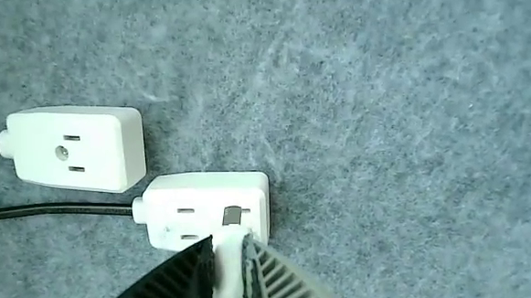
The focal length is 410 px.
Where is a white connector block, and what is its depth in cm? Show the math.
Pixel: (182, 206)
Endpoints: (133, 214), (269, 208)
Apparent size = √((269 - 133)² + (214 - 208)²) = 136 px
True size ≈ 5.7 cm
Distance from the camera = focal length × true size / apparent size = 410 × 5.7 / 136 = 17.2 cm
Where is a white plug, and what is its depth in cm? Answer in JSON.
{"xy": [87, 148], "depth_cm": 15.3}
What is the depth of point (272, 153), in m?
0.172
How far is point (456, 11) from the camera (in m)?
0.147
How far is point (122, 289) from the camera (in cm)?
20.3
